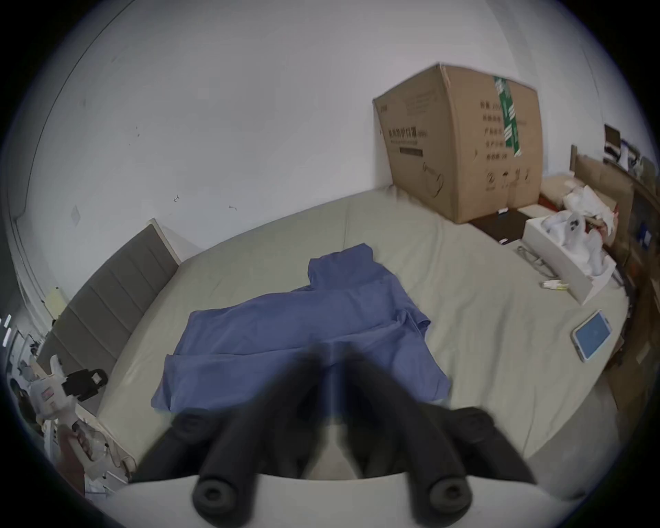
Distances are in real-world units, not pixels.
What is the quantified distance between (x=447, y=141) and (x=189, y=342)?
955 millimetres

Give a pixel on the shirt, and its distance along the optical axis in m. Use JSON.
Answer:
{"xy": [304, 329], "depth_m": 0.387}

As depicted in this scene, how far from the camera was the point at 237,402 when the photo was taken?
10.96 inches

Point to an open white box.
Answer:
[571, 256]

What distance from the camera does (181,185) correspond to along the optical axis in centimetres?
88.0

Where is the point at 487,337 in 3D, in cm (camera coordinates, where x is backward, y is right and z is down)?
(-25.2, 27.5, 12.7)

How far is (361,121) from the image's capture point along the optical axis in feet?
2.72

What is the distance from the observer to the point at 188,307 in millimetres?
602

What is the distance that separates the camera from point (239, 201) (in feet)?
3.29

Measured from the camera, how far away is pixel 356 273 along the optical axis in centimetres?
46.4

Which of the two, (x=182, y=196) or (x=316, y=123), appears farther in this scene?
(x=182, y=196)

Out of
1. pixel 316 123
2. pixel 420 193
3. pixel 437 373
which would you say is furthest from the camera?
pixel 316 123

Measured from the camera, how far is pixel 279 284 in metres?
0.55

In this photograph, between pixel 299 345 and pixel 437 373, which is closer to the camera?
pixel 437 373

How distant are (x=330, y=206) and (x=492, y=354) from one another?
35.69 inches

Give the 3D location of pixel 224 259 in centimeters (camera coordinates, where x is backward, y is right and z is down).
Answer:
(-84.7, -50.1, -2.4)

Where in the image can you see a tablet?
(593,333)

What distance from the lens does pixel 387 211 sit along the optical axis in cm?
74.0

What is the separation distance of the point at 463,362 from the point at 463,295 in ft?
0.49

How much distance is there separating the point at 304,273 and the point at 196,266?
77.0 centimetres
